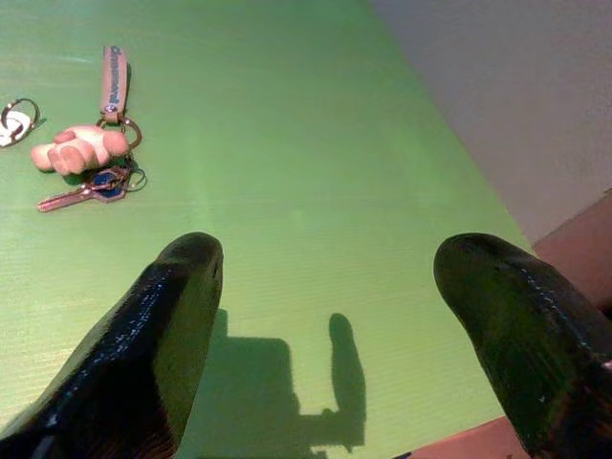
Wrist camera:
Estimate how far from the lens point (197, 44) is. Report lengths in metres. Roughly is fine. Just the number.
0.32

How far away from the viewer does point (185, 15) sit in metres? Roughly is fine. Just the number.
0.34

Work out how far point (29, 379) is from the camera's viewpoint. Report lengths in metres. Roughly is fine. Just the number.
0.16

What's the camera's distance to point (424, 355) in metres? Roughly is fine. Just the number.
0.23

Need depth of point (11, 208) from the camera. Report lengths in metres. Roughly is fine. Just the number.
0.20

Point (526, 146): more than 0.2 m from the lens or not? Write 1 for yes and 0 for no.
1

